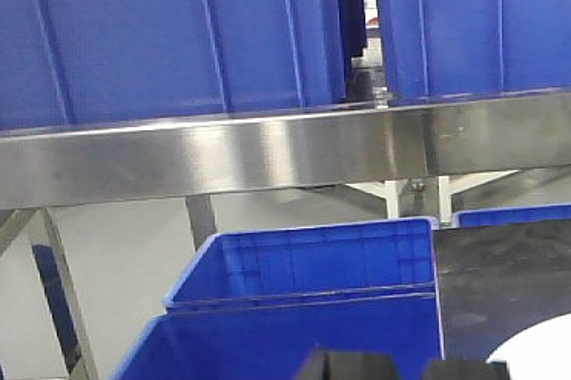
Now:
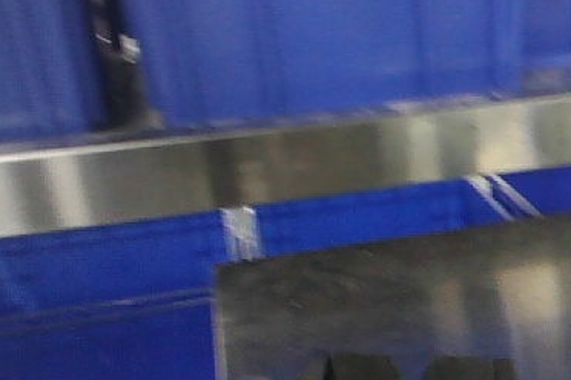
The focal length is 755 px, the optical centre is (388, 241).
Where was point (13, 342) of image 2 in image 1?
[240, 316]
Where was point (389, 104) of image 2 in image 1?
out of view
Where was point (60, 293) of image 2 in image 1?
[279, 288]
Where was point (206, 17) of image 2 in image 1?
out of view
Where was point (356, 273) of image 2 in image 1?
out of view
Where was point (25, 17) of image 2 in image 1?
out of view
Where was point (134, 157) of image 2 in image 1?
[372, 119]
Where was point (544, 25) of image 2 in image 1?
out of view
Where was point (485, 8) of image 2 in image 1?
out of view
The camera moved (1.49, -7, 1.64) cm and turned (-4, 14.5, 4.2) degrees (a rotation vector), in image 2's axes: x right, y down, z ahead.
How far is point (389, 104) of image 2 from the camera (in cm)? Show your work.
Same point in image 1: out of view, so can't triangulate
Estimated depth ~ 64.9 cm
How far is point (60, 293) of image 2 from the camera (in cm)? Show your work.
Same point in image 1: (279, 288)
Lens distortion: small
With the camera's turn undone = (279, 288) rotated by (4, -14.5, -4.2) degrees = (75, 252)
Parallax in y = 252 - 293 = -41 px
Pixels from centre = 252 - 241 = 11 px
Depth = (focal length * move down - pixels from centre * move ahead) / parallax = (755 * (-7) - 11 * 1.64) / (-41) = (-5285 - 18.04) / (-41) = -5303.04 / (-41) = 129.3 cm
